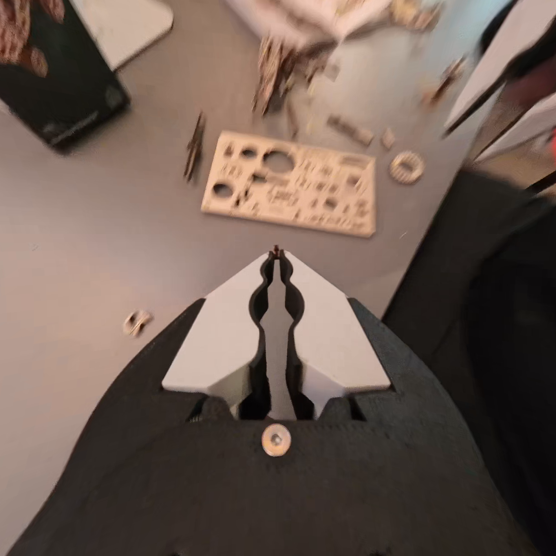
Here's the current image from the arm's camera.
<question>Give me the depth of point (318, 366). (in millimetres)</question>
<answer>68</answer>
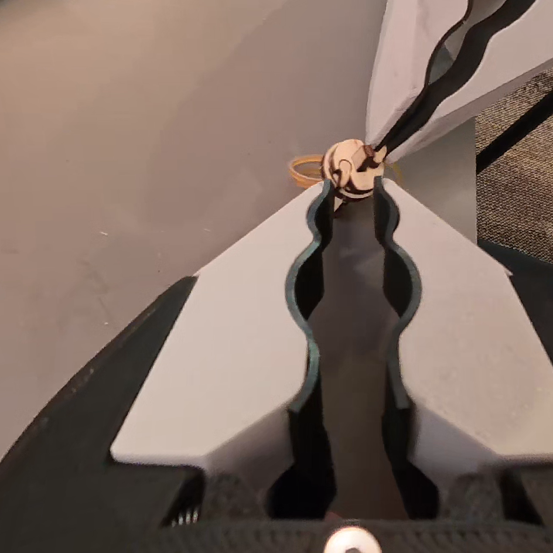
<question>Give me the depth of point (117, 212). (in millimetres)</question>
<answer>163</answer>
